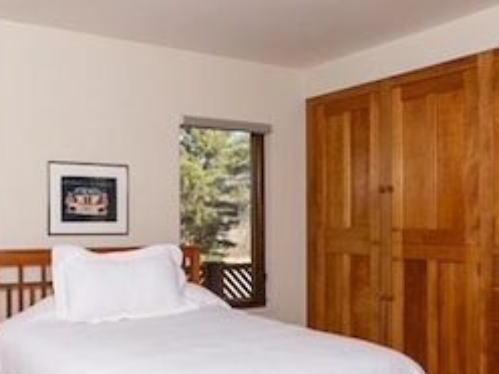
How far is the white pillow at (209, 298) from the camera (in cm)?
370.4
